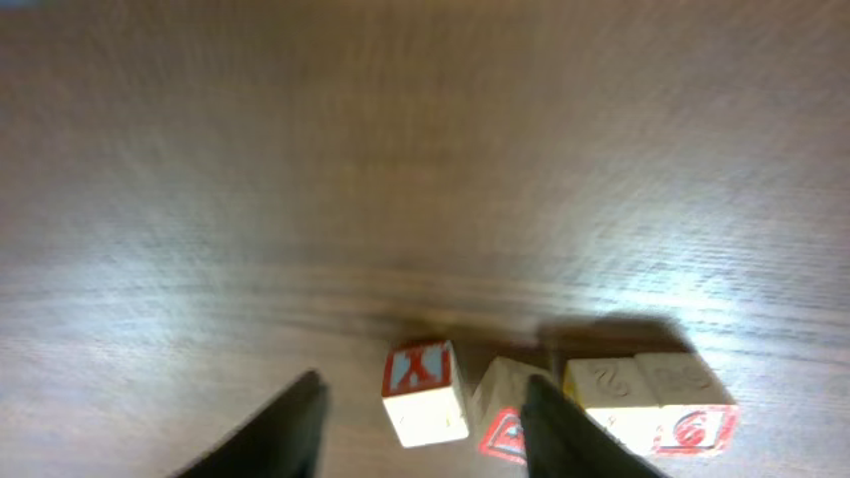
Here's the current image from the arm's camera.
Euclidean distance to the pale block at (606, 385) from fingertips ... 4.7 in
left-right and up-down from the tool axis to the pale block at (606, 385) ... right 3.1 in / down 2.4 in
